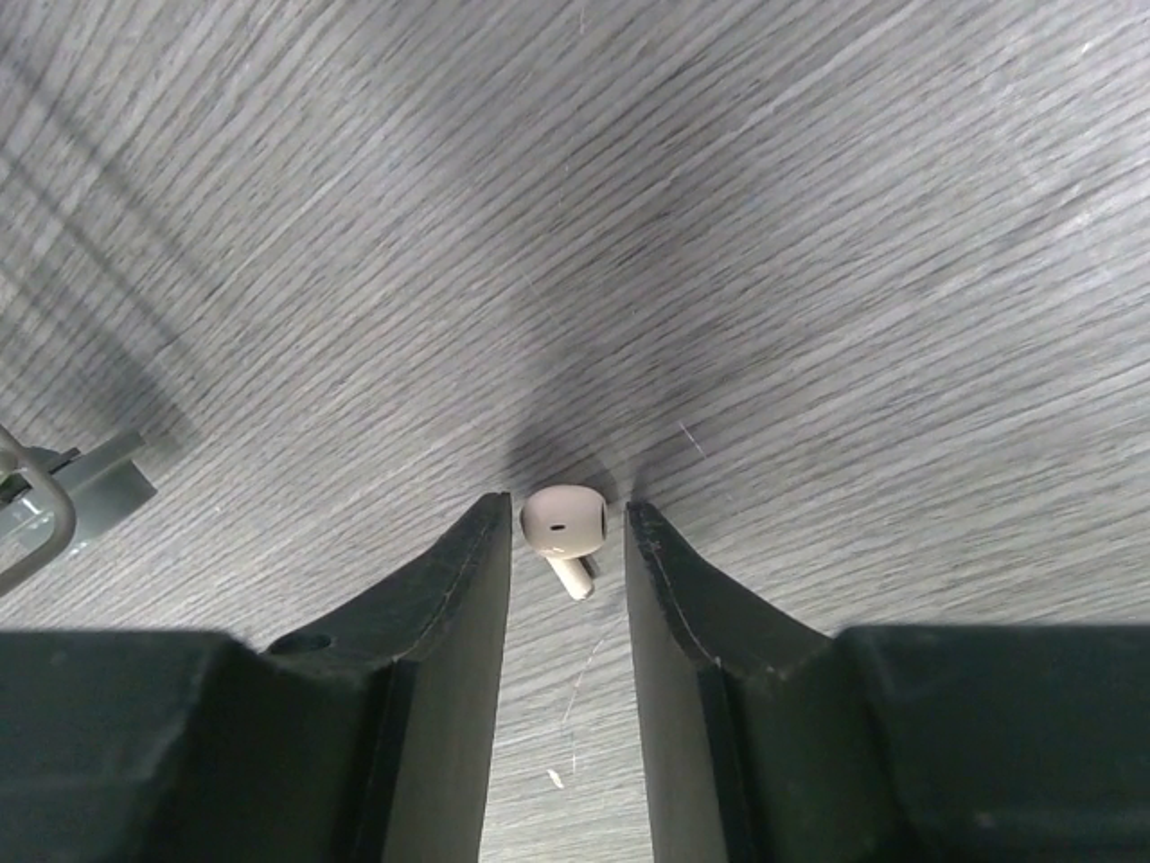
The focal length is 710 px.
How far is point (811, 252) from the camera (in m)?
0.12
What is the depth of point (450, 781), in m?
0.08
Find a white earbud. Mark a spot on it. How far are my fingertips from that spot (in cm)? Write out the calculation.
Where the fingertips would meet: at (564, 515), depth ≈ 14.9 cm
White earbud: at (565, 516), depth ≈ 14.7 cm
Forward = object depth - fingertip depth = 14.7 - 14.9 = -0.2 cm
Right of the fingertips ≈ 0.0 cm
Down from the fingertips ≈ 0.0 cm
Straight-line distance = √(forward² + right² + down²) = √((-0.2)² + 0.0² + 0.0²) = 0.2 cm
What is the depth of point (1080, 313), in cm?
11.0
